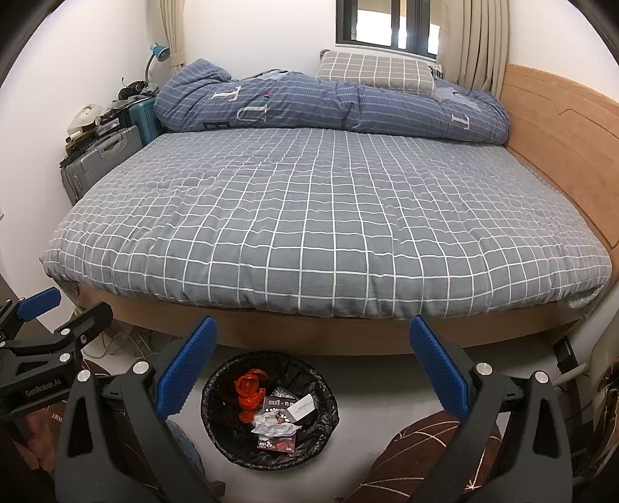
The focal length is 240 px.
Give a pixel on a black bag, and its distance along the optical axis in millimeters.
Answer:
[217, 423], 393 millimeters

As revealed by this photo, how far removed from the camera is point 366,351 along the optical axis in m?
0.486

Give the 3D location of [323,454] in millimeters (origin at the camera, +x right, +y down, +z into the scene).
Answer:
(24, 585, 504)

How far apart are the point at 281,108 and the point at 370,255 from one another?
84.8cm

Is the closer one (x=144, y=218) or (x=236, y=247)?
(x=236, y=247)

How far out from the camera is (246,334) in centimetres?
45.4

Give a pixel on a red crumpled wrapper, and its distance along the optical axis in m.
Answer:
(249, 389), 0.508 m

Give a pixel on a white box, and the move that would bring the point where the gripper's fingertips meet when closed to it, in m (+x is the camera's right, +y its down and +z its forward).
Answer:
(302, 409), offset (-0.031, 0.329, 0.339)

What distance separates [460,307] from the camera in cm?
33.6

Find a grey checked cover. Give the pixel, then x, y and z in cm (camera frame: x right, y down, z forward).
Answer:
[329, 209], at (2.7, -8.2, 45.0)

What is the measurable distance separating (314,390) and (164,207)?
53.7 cm

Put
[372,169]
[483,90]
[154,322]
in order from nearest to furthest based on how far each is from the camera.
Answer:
[154,322]
[372,169]
[483,90]

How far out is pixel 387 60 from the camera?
93.8cm

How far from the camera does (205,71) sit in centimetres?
93.7

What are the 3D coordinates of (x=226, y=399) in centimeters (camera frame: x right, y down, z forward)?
(-21.5, 35.6, 47.0)

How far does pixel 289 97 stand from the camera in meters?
0.857

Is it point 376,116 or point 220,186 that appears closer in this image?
point 220,186

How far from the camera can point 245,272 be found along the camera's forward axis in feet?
1.140

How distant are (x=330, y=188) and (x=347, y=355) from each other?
0.374m

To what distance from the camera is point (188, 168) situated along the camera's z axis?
2.051 feet

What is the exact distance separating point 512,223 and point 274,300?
56.7cm
